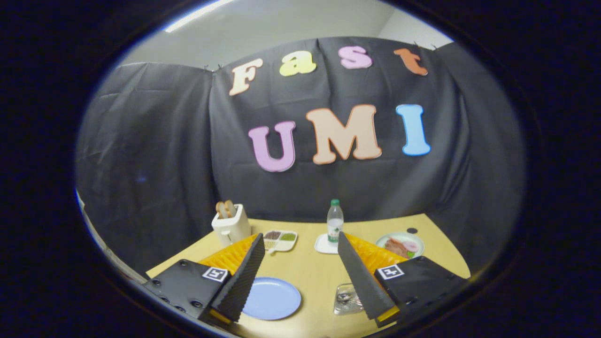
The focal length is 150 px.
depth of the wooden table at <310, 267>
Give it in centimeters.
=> About 43.0 cm.
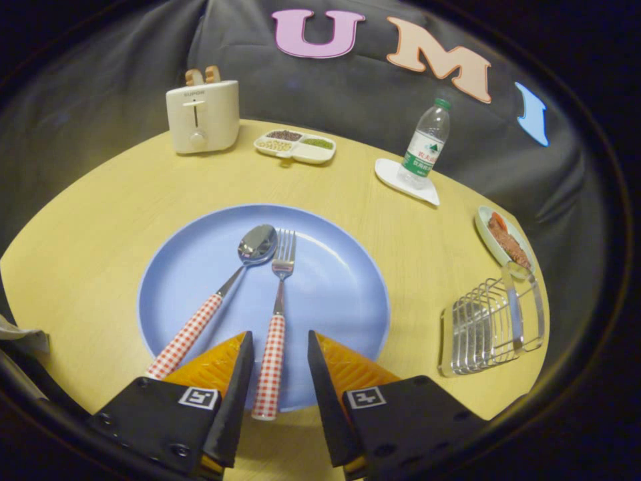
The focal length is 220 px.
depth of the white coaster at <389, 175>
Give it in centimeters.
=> About 41.6 cm.
